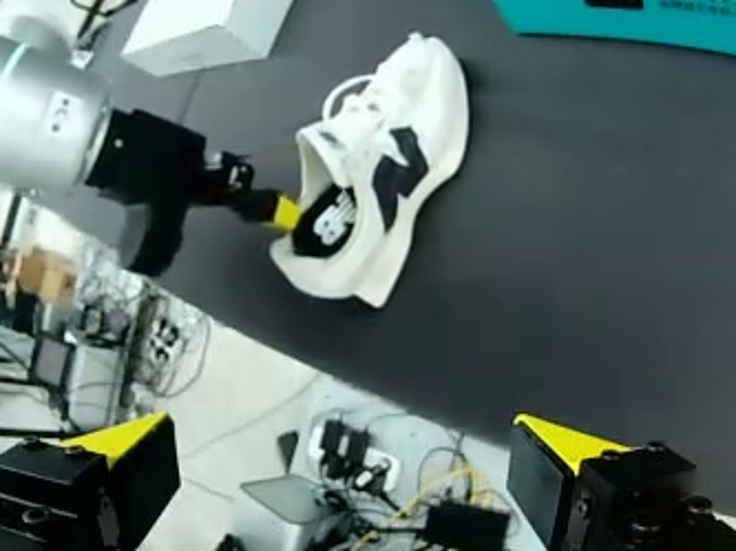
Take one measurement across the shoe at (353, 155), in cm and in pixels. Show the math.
Actual size ≈ 13.8 cm
Edge pixels: (302, 128), (428, 197)
Size in the image = √((428 - 302)² + (197 - 128)²) = 144 px
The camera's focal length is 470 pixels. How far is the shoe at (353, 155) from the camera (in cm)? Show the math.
Depth = focal length × actual size / size in the image = 470 × 13.8 / 144 = 45.0 cm
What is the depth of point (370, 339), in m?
0.467
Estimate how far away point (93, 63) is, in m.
1.266
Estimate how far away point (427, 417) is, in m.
0.416
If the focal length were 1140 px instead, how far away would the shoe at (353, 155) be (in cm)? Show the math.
Depth = focal length × actual size / size in the image = 1140 × 13.8 / 144 = 109.2 cm
